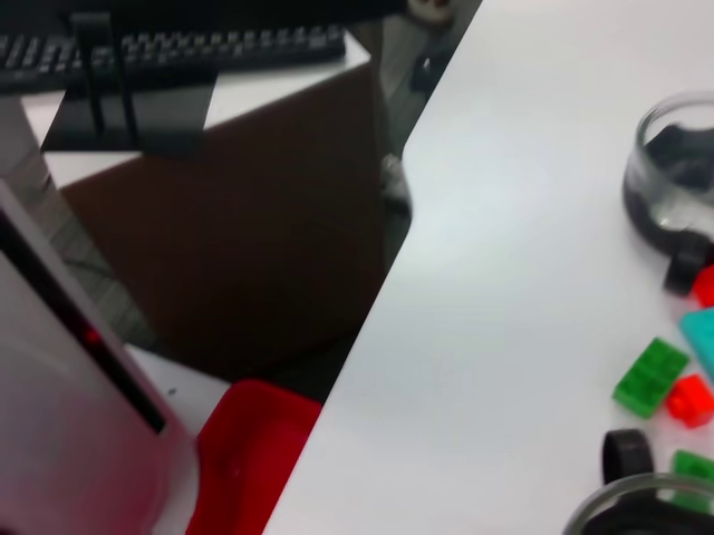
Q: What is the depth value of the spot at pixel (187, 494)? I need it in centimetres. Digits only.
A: 70.6
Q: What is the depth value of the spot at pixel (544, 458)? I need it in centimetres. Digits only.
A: 26.9
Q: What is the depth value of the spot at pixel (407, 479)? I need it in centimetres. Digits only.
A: 26.9
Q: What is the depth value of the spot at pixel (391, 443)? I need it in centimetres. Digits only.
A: 27.9
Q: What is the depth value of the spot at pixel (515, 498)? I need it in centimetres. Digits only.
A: 26.1
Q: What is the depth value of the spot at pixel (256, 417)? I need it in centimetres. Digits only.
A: 80.2
